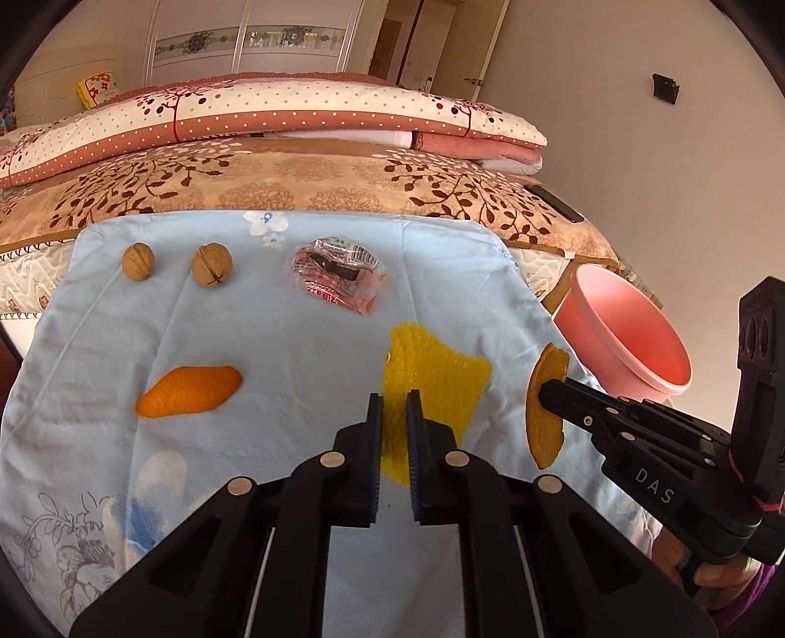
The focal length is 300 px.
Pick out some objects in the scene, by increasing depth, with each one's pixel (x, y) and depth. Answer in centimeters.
yellow sponge cloth: [451, 384], 13.8 cm
walnut: [212, 263], 19.8 cm
clear plastic wrapper: [338, 271], 23.8 cm
brown floral blanket: [237, 172], 36.3 cm
pink plastic bucket: [630, 347], 37.6 cm
black smartphone: [565, 211], 56.8 cm

